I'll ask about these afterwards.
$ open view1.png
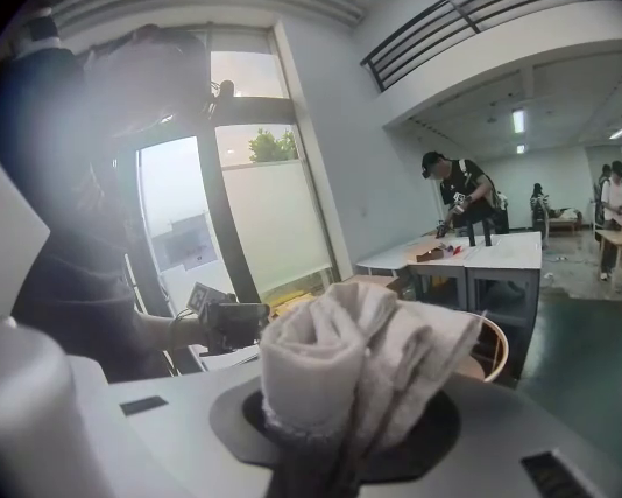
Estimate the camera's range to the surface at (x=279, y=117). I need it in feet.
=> 6.0 feet
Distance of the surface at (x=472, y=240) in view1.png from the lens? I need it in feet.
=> 3.0 feet
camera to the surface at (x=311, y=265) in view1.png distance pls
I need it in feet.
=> 6.4 feet
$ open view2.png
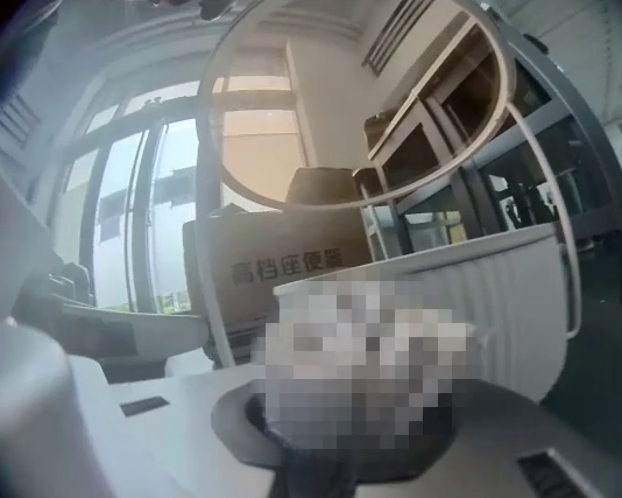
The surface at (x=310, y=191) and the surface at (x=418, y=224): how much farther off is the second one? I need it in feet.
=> 1.5 feet
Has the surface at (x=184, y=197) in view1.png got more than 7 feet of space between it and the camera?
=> nope
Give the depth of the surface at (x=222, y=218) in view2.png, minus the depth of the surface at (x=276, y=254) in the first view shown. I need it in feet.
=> -3.9 feet
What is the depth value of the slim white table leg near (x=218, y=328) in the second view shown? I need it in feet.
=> 0.6 feet
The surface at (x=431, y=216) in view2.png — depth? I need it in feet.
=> 4.0 feet
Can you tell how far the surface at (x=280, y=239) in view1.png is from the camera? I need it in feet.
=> 6.0 feet
